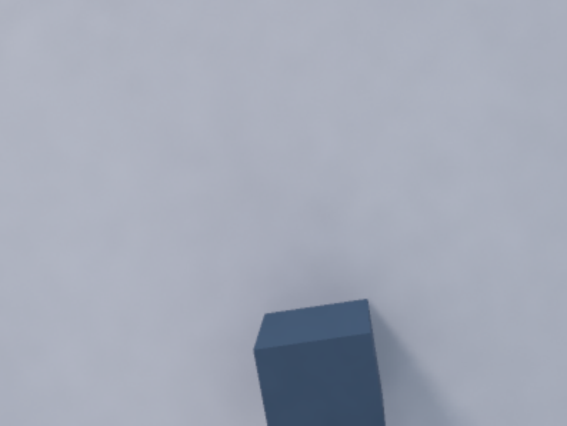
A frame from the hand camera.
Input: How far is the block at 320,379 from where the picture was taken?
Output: 22.5 cm
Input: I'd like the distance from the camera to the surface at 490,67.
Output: 23.7 cm
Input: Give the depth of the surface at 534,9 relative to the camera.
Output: 23.3 cm
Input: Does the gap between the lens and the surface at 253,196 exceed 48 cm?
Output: no
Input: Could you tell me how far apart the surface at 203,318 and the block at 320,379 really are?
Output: 4.8 cm
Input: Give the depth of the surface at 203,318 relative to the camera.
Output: 25.7 cm
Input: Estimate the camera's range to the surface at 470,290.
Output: 24.9 cm
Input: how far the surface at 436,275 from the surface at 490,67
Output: 6.2 cm
